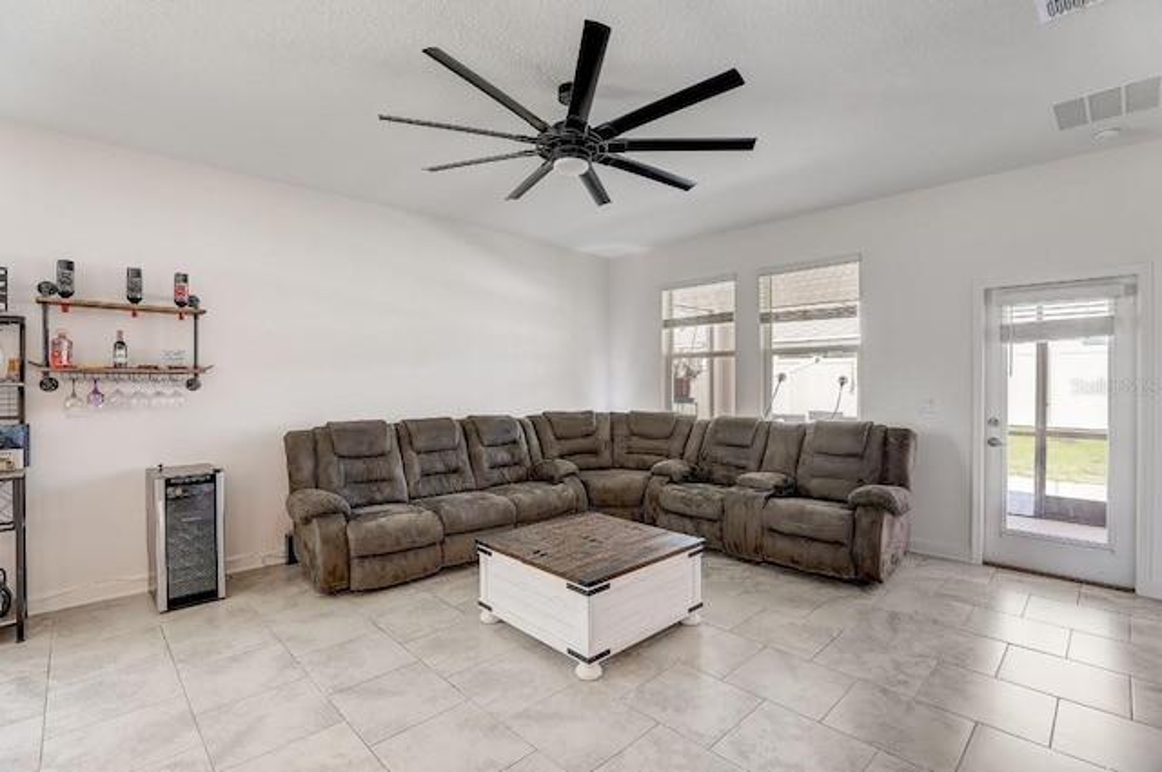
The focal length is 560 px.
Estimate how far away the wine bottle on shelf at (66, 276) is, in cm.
327.7
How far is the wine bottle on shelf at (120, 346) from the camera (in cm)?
349.2
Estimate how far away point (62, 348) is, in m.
3.311
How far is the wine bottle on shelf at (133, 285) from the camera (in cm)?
350.4
